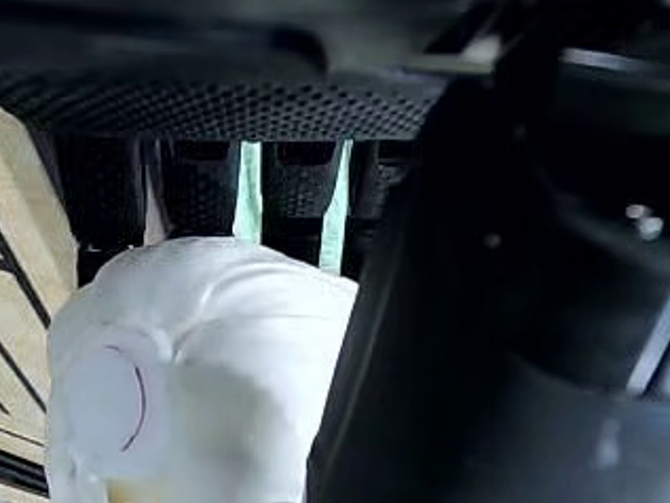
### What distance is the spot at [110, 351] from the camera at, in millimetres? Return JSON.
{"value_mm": 102}

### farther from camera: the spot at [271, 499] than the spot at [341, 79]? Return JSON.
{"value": true}

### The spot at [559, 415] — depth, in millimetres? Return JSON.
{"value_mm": 48}

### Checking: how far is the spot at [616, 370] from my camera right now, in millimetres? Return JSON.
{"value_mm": 46}

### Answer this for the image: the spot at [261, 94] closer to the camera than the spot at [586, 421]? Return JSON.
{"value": false}

